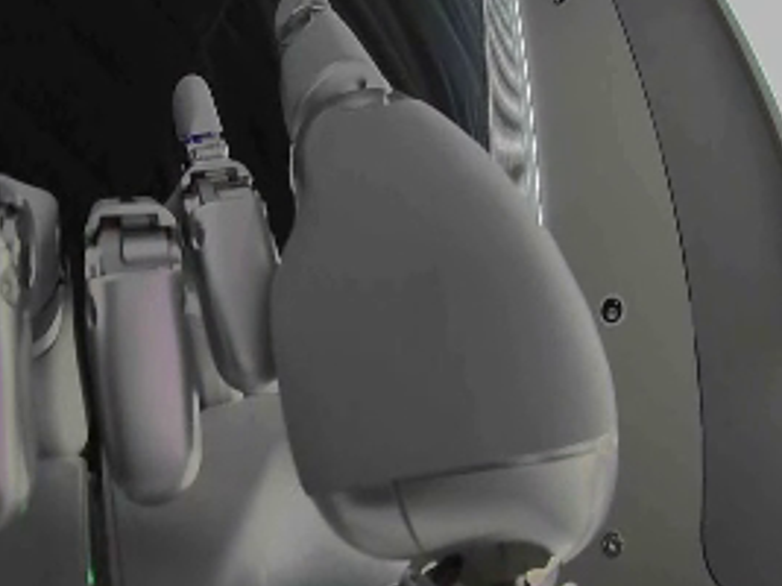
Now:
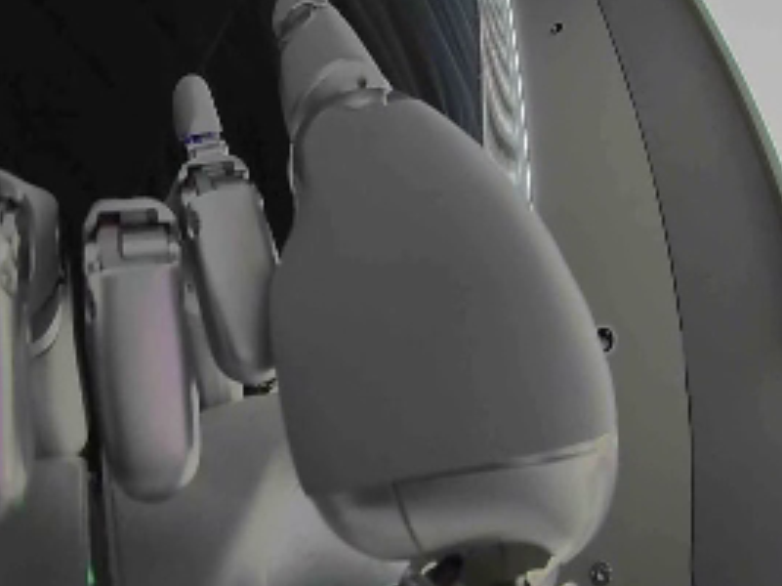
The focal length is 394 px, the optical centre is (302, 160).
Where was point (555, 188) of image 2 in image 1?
[561, 164]
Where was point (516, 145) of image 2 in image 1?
[522, 118]
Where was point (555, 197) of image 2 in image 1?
[561, 175]
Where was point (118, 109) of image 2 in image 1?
[120, 97]
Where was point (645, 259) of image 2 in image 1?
[653, 228]
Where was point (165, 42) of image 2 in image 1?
[164, 29]
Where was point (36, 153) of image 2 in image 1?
[40, 145]
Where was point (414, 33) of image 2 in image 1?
[415, 9]
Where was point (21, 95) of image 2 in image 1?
[24, 88]
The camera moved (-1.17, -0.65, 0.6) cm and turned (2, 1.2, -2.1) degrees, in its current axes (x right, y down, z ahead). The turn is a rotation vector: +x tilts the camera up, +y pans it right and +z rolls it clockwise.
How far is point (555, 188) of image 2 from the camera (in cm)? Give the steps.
Match in image 1: (561, 164)
Lens distortion: too large to triangulate
Depth by eye ≈ 149.1 cm
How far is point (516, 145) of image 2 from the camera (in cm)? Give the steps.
Match in image 1: (522, 118)
Lens distortion: too large to triangulate
Depth by eye ≈ 167.4 cm
